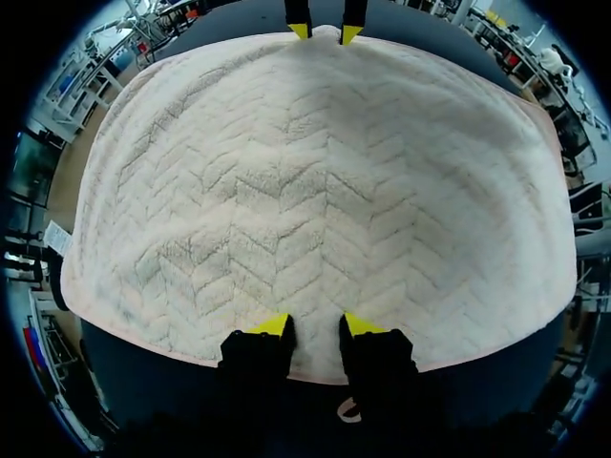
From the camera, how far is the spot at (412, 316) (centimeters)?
roughly 10.0 centimeters
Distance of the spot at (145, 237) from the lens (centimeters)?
roughly 10.4 centimeters
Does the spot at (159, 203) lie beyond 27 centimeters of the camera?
no
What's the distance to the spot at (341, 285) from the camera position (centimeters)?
roughly 10.5 centimeters
